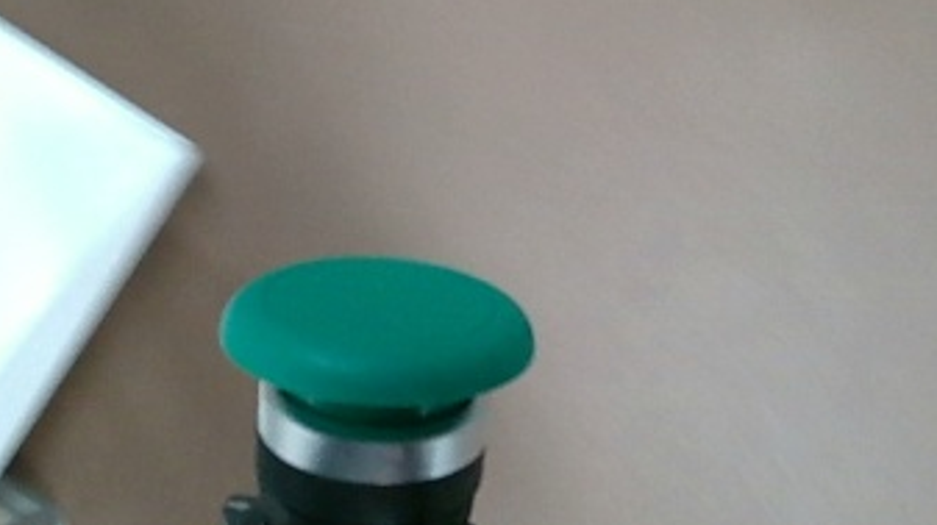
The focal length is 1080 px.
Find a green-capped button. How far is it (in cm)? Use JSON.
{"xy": [348, 334], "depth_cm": 13.5}
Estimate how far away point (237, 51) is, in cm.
44.9
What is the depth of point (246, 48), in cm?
44.8
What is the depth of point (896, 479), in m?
0.415
